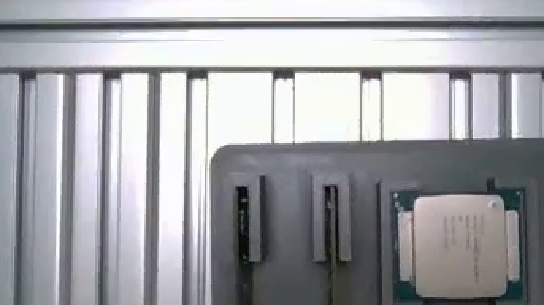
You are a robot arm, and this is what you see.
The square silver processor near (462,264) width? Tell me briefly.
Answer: Best guess: 3.8 centimetres.
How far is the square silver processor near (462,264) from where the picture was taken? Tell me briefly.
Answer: The camera is 25.5 centimetres from the square silver processor near (462,264).
